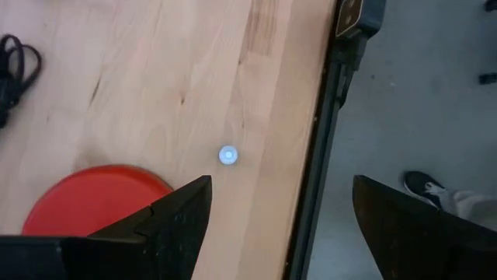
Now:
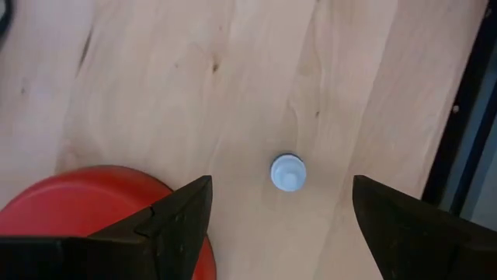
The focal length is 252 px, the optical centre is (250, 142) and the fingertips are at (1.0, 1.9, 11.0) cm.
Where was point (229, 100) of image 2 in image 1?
[191, 120]
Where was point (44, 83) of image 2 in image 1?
[64, 113]
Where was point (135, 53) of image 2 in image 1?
[130, 93]
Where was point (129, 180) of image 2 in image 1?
[129, 172]
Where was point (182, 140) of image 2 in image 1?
[163, 145]
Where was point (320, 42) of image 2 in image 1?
[242, 87]
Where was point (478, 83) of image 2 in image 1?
[321, 106]
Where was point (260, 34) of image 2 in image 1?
[208, 82]
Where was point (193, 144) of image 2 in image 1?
[170, 147]
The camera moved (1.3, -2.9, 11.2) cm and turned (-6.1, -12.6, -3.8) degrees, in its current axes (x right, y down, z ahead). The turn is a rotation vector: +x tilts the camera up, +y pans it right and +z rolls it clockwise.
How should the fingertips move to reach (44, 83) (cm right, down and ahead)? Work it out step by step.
Same point in image 1: (64, 113)
Lens distortion: small
Corrected for the turn = (64, 113) rotated by (6.1, 12.6, 3.8) degrees = (139, 81)
Shift in x = 139 - 44 = 95 px
Pixels from centre = 139 - 250 = -111 px
Depth = (focal length × move right - pixels from centre × move ahead) / shift = (252 × 1.3 - (-111) × 11.2) / 95 = (327.6 - (-1243.2)) / 95 = 1570.8 / 95 = 16.5 cm
Right of the camera ≈ -13.7 cm
Down from the camera ≈ -3.9 cm
From the fingertips = (right, down, depth) - fingertips = (-13.7, -3.9, 16.5) - (1.0, 1.9, 11.0) = (-14.7, -5.8, 5.5) cm
Between the fingers? no
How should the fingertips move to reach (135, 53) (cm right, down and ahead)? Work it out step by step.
Same point in image 1: (130, 93)
Lens distortion: small
Corrected for the turn = (130, 93) rotated by (6.1, 12.6, 3.8) degrees = (194, 63)
Shift in x = 194 - 135 = 59 px
Pixels from centre = 194 - 250 = -56 px
Depth = (focal length × move right - pixels from centre × move ahead) / shift = (252 × 1.3 - (-56) × 11.2) / 59 = (327.6 - (-627.2)) / 59 = 954.8 / 59 = 16.2 cm
Right of the camera = (x - centre x) × depth / focal length = (135 - 250) × 16.2 / 252 = -7.4 cm
Down from the camera = (y - centre y) × depth / focal length = (53 - 142) × 16.2 / 252 = -5.7 cm
From the fingertips = (right, down, depth) - fingertips = (-7.4, -5.7, 16.2) - (1.0, 1.9, 11.0) = (-8.4, -7.6, 5.2) cm
Between the fingers? no
